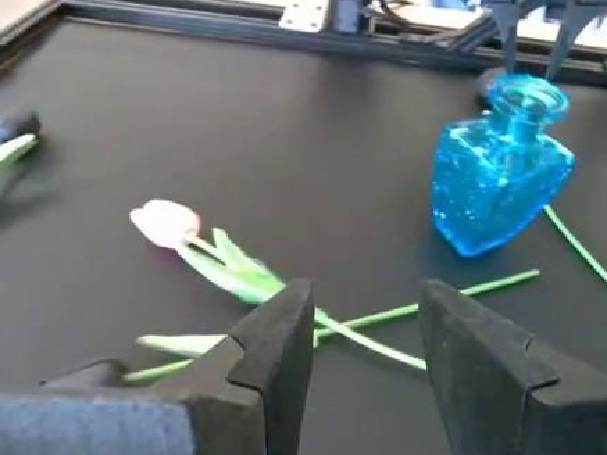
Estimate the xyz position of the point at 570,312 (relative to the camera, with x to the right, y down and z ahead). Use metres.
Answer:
(0.188, 0.060, 0.305)

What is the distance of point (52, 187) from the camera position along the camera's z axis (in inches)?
14.79

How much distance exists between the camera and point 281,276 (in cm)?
32.1

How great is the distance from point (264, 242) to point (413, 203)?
0.130 meters

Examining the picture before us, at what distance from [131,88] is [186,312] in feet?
0.960

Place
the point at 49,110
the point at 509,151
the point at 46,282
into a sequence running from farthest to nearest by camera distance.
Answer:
the point at 49,110, the point at 46,282, the point at 509,151

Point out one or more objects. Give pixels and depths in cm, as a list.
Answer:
- pale pink tulip [167, 224]: 32.4 cm

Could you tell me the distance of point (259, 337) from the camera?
7.3cm

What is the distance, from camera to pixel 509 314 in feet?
0.996

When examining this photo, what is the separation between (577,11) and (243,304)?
0.339 metres

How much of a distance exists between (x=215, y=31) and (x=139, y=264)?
1.199 feet

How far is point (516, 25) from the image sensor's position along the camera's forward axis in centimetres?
36.3

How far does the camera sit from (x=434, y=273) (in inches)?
12.82

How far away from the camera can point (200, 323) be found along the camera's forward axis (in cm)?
29.4

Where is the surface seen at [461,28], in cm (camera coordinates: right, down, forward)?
(20.8, -26.2, 57.6)

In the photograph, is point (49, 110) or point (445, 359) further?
point (49, 110)

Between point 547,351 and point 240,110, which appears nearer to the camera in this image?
point 547,351

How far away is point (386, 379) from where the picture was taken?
0.270 meters
